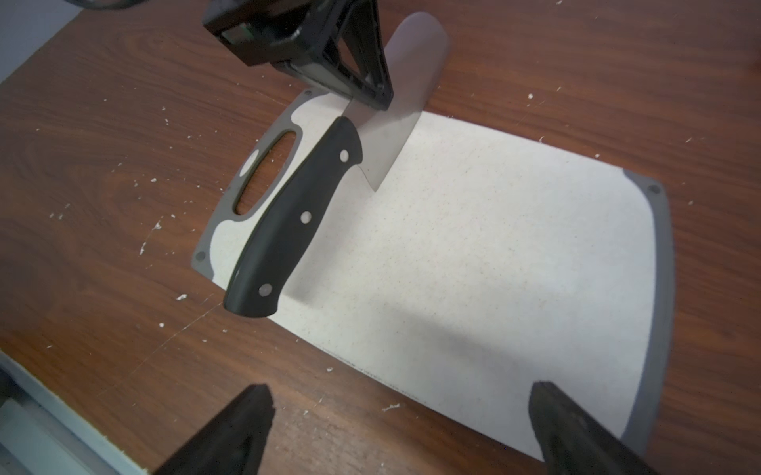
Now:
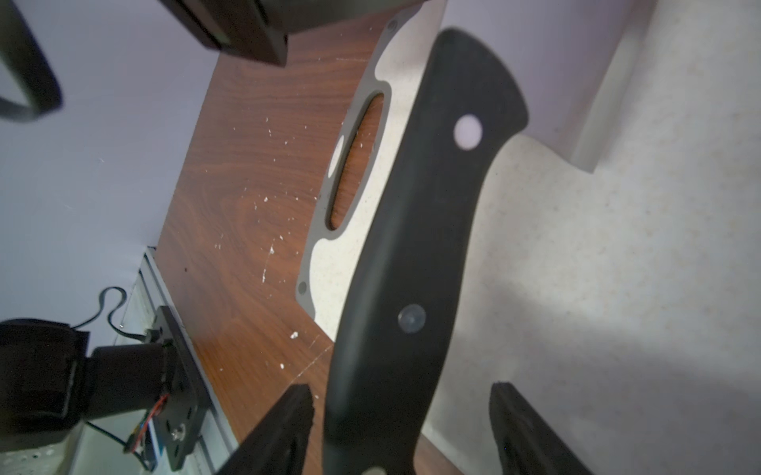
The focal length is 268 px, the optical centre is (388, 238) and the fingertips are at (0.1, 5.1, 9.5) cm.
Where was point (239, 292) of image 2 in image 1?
[97, 264]
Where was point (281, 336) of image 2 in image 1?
[164, 300]
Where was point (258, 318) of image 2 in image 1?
[129, 288]
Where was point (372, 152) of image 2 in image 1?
[284, 166]
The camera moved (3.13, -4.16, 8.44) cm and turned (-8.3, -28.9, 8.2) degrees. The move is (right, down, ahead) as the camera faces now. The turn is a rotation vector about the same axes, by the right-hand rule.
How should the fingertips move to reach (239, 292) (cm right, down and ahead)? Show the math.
Match in image 1: (97, 264)
Lens distortion: small
Without the rotation = (97, 264) rotated by (8.3, 28.9, -8.2) degrees = (302, 244)
Parallax in x = 302 - 239 = 63 px
Pixels from centre = 302 - 388 = -86 px
Depth = (focal length × move right - pixels from centre × move ahead) / parallax = (268 × 3.13 - (-86) × 8.44) / 63 = (838.84 - (-725.84)) / 63 = 1564.68 / 63 = 24.8 cm
Right of the camera ≈ -13.8 cm
Down from the camera ≈ 4.7 cm
From the fingertips = (right, down, depth) - fingertips = (-13.8, 4.7, 24.8) - (0.1, 5.1, 9.5) = (-13.9, -0.4, 15.3) cm
Between the fingers? no
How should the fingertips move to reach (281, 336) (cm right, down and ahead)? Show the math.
Match in image 1: (164, 300)
Lens distortion: small
Without the rotation = (164, 300) rotated by (8.3, 28.9, -8.2) degrees = (344, 266)
Parallax in y = 266 - 336 = -70 px
Pixels from centre = 266 - 238 = 28 px
Depth = (focal length × move down - pixels from centre × move ahead) / parallax = (268 × (-4.16) - 28 × 8.44) / (-70) = (-1114.88 - 236.32) / (-70) = -1351.2 / (-70) = 19.3 cm
Right of the camera ≈ -7.7 cm
Down from the camera ≈ 6.6 cm
From the fingertips = (right, down, depth) - fingertips = (-7.7, 6.6, 19.3) - (0.1, 5.1, 9.5) = (-7.8, 1.5, 9.8) cm
Between the fingers? no
